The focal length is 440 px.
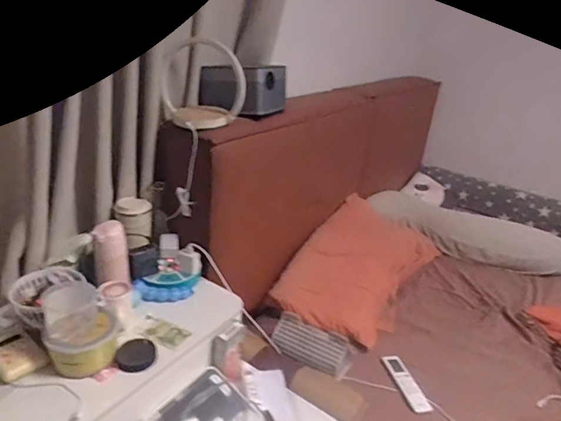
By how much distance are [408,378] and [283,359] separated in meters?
0.341

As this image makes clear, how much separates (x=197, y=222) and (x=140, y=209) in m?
0.155

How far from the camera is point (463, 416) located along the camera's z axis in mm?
1174

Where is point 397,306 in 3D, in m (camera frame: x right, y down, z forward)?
(0.393, 0.322, 1.475)

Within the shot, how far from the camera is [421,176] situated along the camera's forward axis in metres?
2.281

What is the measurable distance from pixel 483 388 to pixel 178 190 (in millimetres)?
991

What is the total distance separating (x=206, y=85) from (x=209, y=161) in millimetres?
240

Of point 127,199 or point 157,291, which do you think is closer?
point 157,291

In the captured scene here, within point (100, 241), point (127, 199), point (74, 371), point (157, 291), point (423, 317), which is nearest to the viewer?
point (74, 371)

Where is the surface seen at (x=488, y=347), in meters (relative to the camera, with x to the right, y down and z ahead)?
(0.625, 0.412, 1.319)

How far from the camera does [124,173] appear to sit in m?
1.102

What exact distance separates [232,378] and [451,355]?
0.687m

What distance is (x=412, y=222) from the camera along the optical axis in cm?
188.8

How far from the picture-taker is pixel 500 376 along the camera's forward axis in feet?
4.074

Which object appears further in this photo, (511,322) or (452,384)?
(511,322)

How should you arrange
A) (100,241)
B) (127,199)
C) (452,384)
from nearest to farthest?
(100,241)
(127,199)
(452,384)

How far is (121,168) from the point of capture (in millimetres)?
1094

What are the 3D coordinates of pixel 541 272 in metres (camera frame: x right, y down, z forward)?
(1.062, 0.252, 1.787)

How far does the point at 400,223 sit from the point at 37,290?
142.1 centimetres

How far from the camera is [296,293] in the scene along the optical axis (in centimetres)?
131.9

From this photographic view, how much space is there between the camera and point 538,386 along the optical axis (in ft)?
3.945

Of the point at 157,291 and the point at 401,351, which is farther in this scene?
the point at 401,351

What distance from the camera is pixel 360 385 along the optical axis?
3.610 ft
